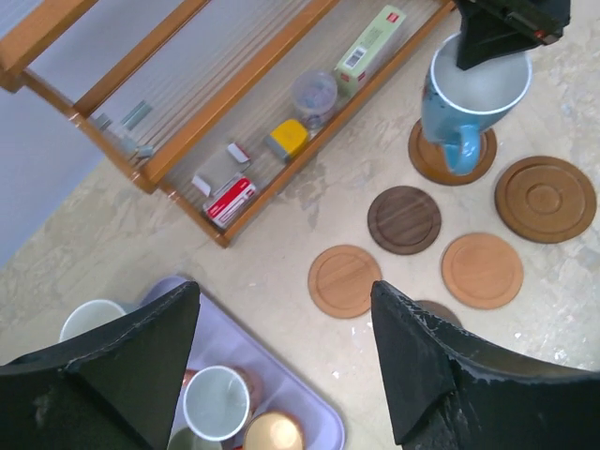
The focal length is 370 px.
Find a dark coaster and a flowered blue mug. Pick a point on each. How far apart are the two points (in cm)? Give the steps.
Dark coaster: pixel (405, 217), depth ≈ 46.0 cm
Flowered blue mug: pixel (448, 122), depth ≈ 32.0 cm
Offset in the image plane ≈ 8.0 cm
Depth offset = 46.0 - 32.0 = 14.0 cm
Distance = √(offset in the image plane² + depth offset²) = √(8.0² + 14.0²) = 16.1 cm
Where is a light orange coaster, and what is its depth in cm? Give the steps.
Pixel: (482, 267)
Edges: (442, 271), (522, 271)
Size in the image = 522 - 442 = 80 px
Actual size ≈ 9.1 cm
Depth = focal length × actual size / size in the image = 370 × 9.1 / 80 = 42.1 cm
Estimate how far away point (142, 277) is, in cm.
50.4
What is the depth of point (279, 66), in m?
0.556
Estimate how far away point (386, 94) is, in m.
0.517
